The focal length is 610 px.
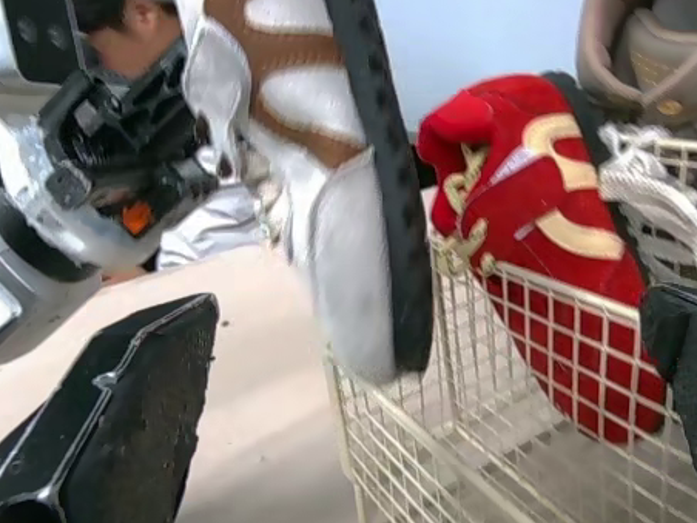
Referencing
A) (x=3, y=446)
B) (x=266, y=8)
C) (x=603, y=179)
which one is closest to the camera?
(x=3, y=446)

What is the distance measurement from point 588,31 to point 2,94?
0.238 meters

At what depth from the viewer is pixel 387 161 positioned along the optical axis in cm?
17.0

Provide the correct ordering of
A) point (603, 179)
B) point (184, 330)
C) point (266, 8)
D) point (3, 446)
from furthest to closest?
point (603, 179), point (266, 8), point (184, 330), point (3, 446)

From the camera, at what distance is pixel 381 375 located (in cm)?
18.2

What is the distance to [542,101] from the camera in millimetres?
241

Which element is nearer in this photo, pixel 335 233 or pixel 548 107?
pixel 335 233

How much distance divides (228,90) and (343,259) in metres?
0.061

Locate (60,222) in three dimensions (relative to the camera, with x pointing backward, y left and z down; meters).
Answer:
(-0.228, 0.107, -0.014)

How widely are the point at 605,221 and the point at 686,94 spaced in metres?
0.056

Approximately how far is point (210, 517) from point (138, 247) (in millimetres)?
173

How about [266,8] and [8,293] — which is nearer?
[266,8]

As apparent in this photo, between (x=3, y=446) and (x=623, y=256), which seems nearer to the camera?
(x=3, y=446)

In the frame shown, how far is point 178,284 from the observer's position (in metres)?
0.666

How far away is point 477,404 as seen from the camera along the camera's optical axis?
34.5cm

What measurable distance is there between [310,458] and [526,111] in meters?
0.243

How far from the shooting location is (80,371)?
71mm

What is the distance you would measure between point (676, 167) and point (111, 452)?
24.3 cm

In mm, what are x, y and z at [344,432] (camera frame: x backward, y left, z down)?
(-291, 2, 82)

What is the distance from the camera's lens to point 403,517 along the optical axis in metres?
0.308

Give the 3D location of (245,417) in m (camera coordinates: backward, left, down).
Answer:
(-0.418, 0.070, 0.106)

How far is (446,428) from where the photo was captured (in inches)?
14.14

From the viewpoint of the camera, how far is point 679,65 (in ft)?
0.746
